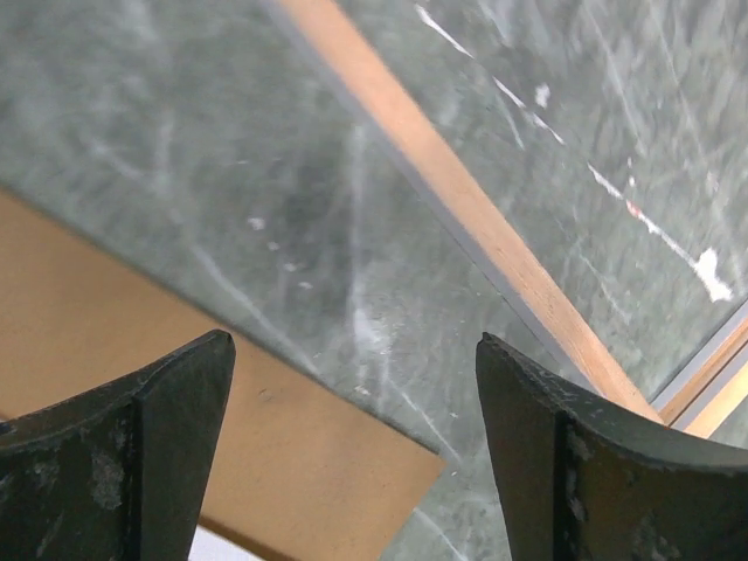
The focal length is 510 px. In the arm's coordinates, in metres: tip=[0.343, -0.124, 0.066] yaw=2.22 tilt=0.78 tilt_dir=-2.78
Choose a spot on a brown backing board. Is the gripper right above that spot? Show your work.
Brown backing board: pixel (21, 316)
Going straight down, the gripper lands at: (321, 307)
Offset right in the picture ≈ -0.104 m
Offset up in the picture ≈ 0.001 m
Picture right, in the arm's axes = (cos(yaw), sin(yaw)) = (cos(2.22), sin(2.22)) = (-0.605, 0.797)
Picture up, in the arm's axes = (-sin(yaw), cos(yaw)) = (-0.797, -0.605)
Move = offset right × picture right + offset up × picture up = -0.104 × (-0.605, 0.797) + 0.001 × (-0.797, -0.605) = (0.062, -0.083) m
Goal = tip + move = (0.343, -0.124) + (0.062, -0.083) = (0.405, -0.207) m
Distance to move = √(0.062² + (-0.083)²) = 0.104 m
Lined up (within 0.02 m)? 0.104 ≥ 0.02, so no
